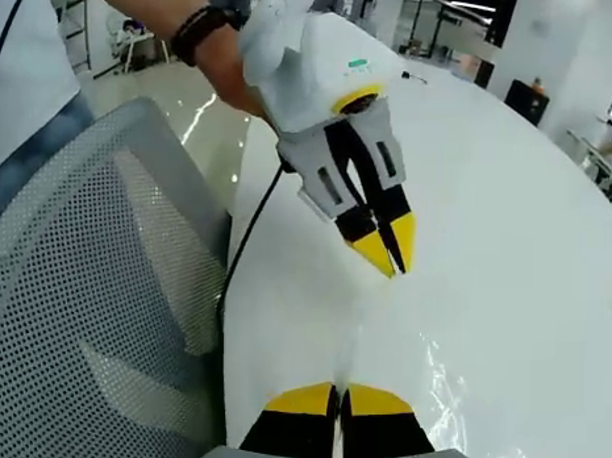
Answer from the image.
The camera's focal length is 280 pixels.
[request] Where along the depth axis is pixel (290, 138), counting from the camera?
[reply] 0.177 m.
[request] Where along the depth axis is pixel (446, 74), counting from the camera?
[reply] 1.227 m.
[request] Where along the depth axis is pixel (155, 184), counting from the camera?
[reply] 0.211 m.
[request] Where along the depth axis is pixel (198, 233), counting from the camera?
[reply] 0.258 m.
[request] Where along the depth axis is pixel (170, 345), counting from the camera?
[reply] 0.178 m.
